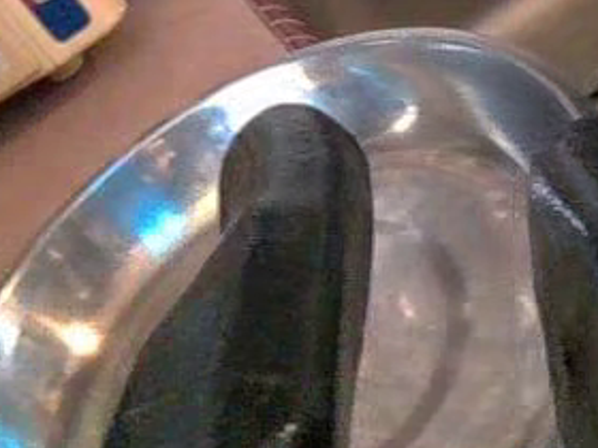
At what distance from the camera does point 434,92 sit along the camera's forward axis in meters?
0.240

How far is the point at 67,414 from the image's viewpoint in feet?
0.826

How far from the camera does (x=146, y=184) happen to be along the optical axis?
27.8 centimetres

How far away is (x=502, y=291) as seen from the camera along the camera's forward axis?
0.209m

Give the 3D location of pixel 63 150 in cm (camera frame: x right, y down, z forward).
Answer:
(-10.1, -3.2, 37.9)

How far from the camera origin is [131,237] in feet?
0.902

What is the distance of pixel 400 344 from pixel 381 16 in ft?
0.991

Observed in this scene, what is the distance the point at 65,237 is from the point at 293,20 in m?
0.152

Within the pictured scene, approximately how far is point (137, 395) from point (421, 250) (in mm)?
169

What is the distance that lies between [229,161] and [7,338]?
171 mm

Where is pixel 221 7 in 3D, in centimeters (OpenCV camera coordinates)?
(-3.7, -10.3, 40.7)

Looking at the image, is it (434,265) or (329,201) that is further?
(434,265)

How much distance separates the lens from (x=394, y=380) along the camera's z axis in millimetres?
212

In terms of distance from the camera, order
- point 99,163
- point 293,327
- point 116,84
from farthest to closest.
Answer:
point 116,84
point 99,163
point 293,327

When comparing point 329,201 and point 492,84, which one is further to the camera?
point 492,84

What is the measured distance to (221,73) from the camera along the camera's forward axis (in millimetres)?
362

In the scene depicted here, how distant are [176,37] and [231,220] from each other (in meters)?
0.335

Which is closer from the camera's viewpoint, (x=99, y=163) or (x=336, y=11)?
(x=99, y=163)

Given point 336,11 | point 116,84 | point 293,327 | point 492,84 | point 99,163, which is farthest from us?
point 336,11

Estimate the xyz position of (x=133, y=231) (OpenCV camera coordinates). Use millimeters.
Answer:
(-51, 2, 275)

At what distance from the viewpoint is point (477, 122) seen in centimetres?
23.0

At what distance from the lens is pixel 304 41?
1.143 feet

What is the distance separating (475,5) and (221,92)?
286mm
